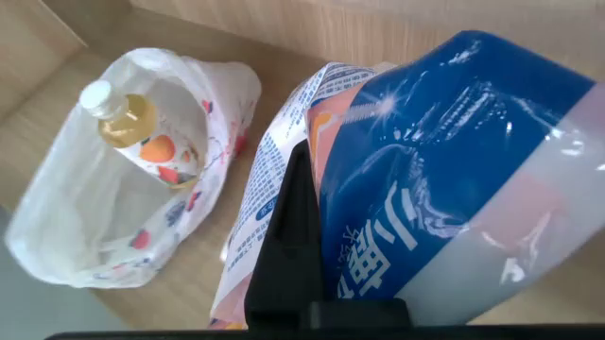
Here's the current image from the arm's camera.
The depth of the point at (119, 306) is 15 in.
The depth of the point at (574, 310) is 12 in.
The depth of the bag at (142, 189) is 18 in.
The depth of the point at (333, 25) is 17 in.
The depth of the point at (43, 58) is 25 in.
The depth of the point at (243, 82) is 17 in.
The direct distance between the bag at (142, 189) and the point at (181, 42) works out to 13 in.
